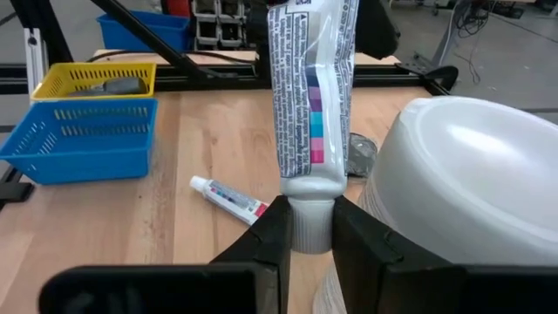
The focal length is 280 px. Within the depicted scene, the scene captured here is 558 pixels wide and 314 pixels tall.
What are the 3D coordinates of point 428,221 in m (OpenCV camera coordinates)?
(0.058, 0.025, 0.110)

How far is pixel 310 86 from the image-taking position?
0.286ft

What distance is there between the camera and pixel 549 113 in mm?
2473

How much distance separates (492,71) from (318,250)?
3.916 metres

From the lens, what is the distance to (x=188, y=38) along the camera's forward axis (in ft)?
6.806

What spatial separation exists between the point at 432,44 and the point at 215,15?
2810 mm

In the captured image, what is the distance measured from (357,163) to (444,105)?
256 millimetres

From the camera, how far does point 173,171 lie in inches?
14.86

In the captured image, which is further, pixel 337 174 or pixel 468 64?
pixel 468 64

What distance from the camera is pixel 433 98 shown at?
153 mm

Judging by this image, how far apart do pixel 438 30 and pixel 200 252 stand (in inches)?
185.36

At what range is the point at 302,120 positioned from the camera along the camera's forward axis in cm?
8.8

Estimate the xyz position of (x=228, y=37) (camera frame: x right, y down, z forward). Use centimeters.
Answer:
(-38.0, -89.1, 207.5)

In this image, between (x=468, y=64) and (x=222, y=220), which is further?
(x=468, y=64)

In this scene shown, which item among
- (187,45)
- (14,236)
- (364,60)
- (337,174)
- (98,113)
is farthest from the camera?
(187,45)

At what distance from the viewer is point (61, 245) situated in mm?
285

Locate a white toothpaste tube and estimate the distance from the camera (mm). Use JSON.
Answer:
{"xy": [311, 105], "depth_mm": 87}

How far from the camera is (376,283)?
6.1 cm

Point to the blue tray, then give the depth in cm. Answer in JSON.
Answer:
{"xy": [79, 140], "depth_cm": 39.7}
